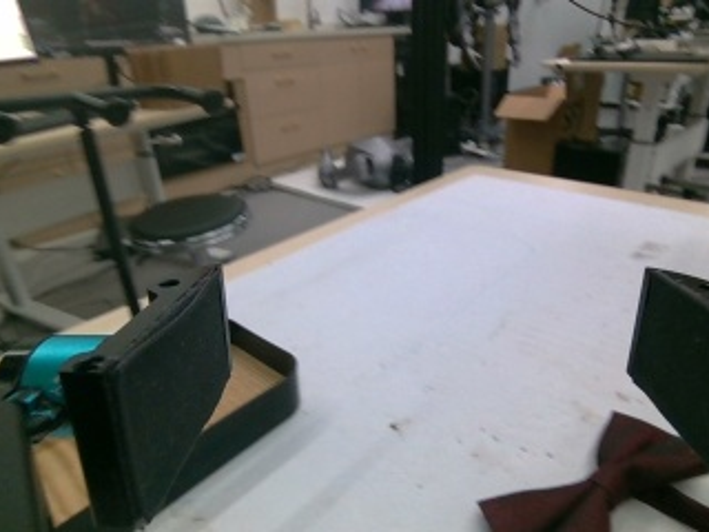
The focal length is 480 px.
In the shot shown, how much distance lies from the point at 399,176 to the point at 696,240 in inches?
85.86

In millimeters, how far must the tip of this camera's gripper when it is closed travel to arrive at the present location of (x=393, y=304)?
301

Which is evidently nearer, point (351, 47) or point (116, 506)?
point (116, 506)

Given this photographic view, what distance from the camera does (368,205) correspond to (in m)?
2.447

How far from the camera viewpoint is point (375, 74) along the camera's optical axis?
3.460m

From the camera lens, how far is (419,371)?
330 millimetres

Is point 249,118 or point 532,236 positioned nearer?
point 532,236

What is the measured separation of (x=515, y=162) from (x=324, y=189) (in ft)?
3.417

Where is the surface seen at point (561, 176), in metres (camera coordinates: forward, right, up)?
(2.174, 0.960, 0.416)

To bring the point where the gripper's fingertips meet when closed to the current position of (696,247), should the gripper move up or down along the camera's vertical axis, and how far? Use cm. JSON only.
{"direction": "up", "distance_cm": 2.7}

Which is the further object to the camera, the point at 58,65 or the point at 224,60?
the point at 224,60

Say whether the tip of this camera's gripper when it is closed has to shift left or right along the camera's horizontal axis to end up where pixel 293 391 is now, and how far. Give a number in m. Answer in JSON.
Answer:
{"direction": "left", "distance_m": 0.053}

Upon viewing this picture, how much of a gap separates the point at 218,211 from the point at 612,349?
114.3cm

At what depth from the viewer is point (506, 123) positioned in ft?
7.503

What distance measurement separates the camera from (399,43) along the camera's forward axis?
11.715ft

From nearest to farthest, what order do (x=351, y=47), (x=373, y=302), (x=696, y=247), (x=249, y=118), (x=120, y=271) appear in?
(x=120, y=271), (x=373, y=302), (x=696, y=247), (x=249, y=118), (x=351, y=47)

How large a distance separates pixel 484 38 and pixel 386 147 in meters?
1.501

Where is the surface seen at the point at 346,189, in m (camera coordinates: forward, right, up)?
(2.690, -0.040, 0.426)

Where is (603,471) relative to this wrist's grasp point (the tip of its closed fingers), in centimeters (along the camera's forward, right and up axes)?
(11.2, 10.4, -9.2)

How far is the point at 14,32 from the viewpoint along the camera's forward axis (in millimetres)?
1446

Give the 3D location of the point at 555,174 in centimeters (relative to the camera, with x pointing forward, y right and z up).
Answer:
(219.7, 93.9, 43.1)

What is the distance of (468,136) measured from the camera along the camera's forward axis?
351.8 cm

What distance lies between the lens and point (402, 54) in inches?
142.53

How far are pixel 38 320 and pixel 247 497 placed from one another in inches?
64.75

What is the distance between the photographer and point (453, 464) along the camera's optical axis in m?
0.259

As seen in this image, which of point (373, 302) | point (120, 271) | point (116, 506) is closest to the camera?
point (116, 506)

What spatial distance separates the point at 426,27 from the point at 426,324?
4.153ft
